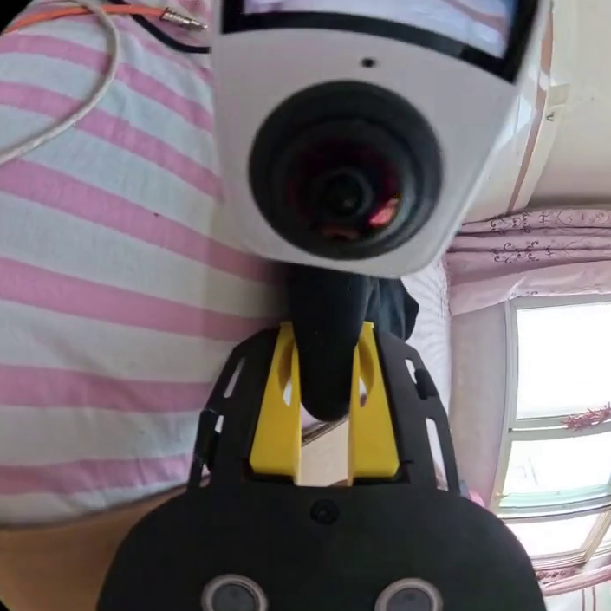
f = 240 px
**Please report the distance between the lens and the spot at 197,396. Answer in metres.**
0.137 metres.

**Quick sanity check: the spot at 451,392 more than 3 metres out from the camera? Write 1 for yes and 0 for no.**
0

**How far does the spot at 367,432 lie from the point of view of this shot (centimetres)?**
6.4 centimetres.

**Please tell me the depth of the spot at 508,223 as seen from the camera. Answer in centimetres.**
105.0 centimetres.

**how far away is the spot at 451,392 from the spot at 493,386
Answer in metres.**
0.301 metres.

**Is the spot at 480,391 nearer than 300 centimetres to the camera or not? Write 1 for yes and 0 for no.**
1

